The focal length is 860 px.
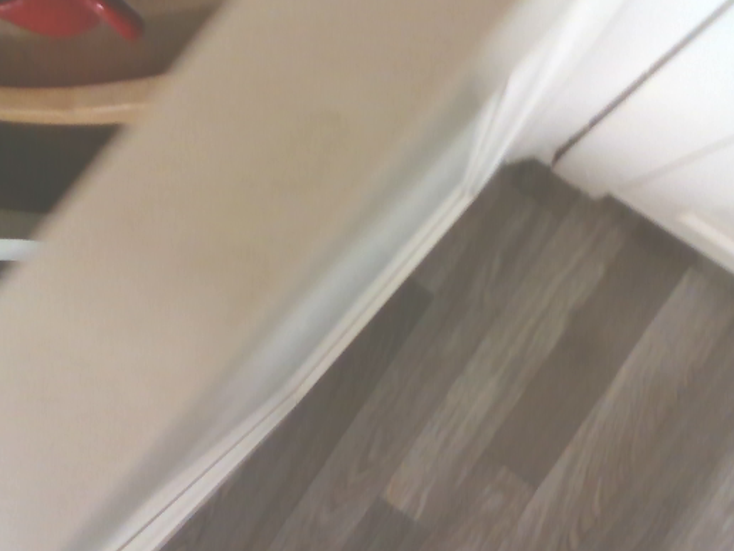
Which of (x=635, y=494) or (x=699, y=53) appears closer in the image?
(x=699, y=53)

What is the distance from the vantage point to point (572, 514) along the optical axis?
872 millimetres

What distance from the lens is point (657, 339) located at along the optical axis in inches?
33.79

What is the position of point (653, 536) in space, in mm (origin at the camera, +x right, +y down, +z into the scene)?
(286, 260, 866)

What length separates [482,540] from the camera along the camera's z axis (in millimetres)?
880

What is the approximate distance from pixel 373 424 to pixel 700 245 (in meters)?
0.361

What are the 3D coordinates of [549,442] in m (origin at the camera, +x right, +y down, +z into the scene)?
(0.184, 0.168, 0.871)

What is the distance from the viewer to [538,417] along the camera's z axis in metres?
0.871

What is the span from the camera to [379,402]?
2.897 ft

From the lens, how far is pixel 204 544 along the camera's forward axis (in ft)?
2.961

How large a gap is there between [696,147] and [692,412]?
0.423 meters

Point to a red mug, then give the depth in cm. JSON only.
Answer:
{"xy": [43, 2], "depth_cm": 38.8}

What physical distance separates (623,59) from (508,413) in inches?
19.36

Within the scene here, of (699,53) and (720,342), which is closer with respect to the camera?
(699,53)

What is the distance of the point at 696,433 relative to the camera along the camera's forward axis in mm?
859

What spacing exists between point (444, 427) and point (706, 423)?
0.258 m

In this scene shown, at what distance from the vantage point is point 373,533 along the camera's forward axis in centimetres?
88.8

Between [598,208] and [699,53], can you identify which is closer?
[699,53]
